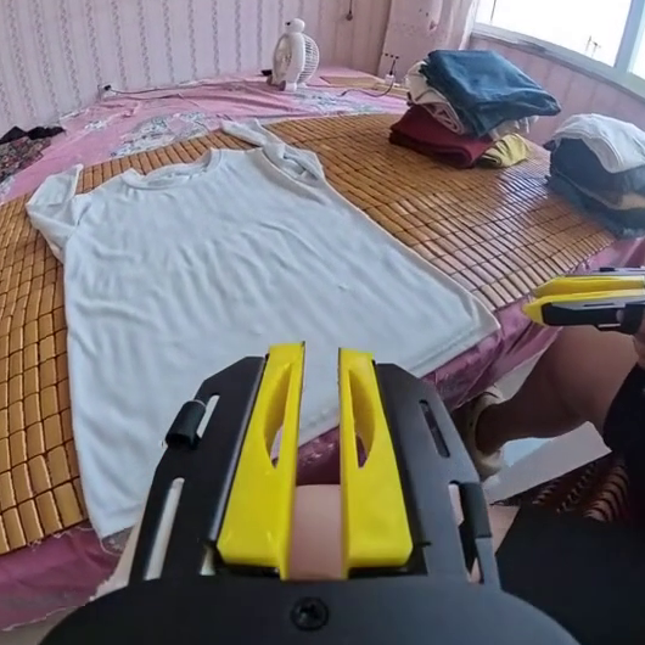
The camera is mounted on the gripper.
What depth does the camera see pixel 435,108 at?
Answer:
106.4 cm.
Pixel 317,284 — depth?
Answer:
61.8 cm.
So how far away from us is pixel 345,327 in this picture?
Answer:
55.5 cm.
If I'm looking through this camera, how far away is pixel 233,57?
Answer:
219.1 cm.
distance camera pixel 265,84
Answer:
180.5 cm.
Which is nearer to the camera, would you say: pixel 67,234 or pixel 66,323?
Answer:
Pixel 66,323.
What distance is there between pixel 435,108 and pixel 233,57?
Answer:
205.4 cm.
